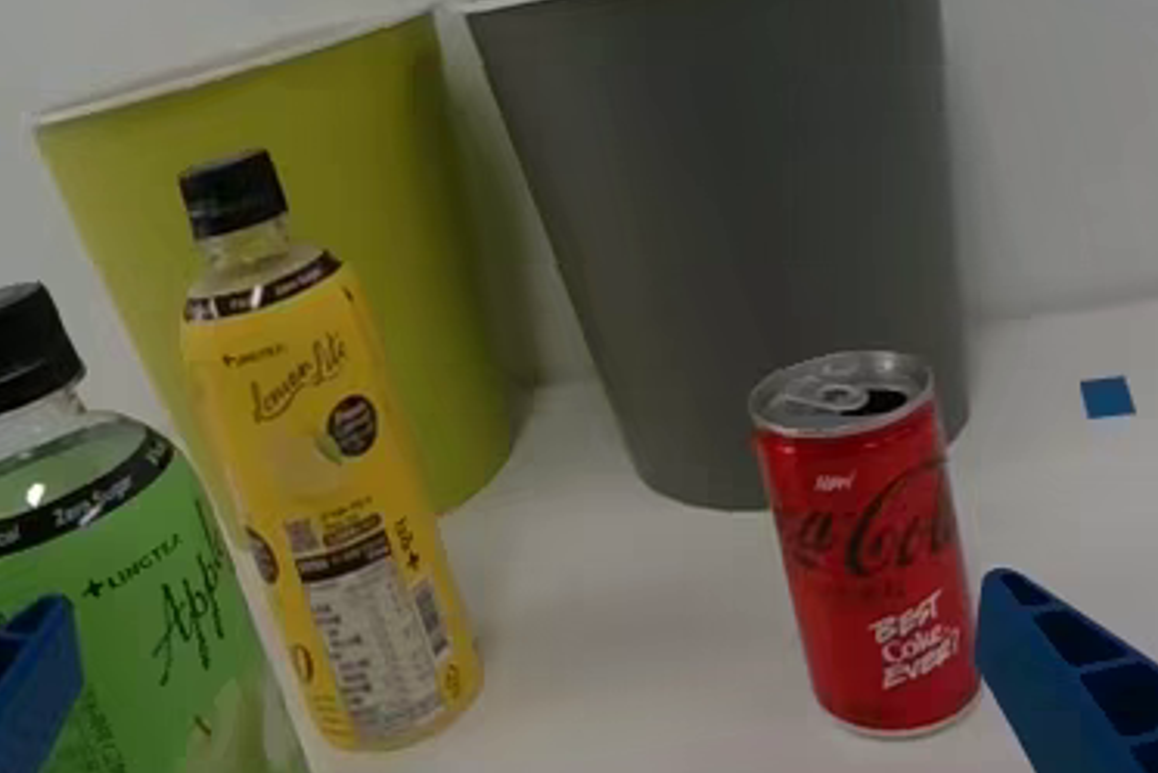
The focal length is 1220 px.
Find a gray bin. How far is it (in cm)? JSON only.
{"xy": [718, 162], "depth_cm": 45.6}
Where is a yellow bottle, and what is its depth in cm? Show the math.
Location: (287, 370)
Edges: (219, 163), (405, 742)
Size in the image = √((405 − 219)² + (742 − 163)²) = 608 px
Actual size ≈ 20.7 cm
Depth = focal length × actual size / size in the image = 1220 × 20.7 / 608 = 41.5 cm
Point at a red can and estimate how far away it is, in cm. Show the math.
Location: (858, 473)
Edges: (833, 354), (905, 732)
Size in the image = √((905 − 833)² + (732 − 354)²) = 385 px
Actual size ≈ 11.4 cm
Depth = focal length × actual size / size in the image = 1220 × 11.4 / 385 = 36.1 cm
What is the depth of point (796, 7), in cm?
43.2
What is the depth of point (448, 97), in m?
0.596
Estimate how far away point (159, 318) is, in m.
0.529
